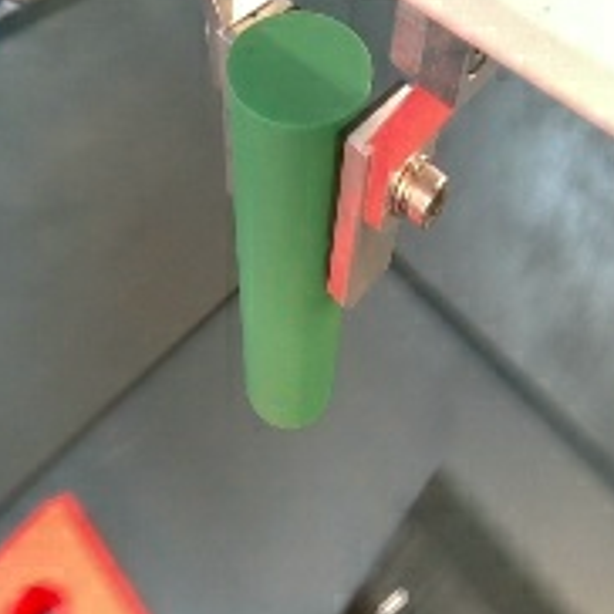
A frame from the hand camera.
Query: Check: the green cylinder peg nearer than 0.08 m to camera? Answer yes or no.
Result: No.
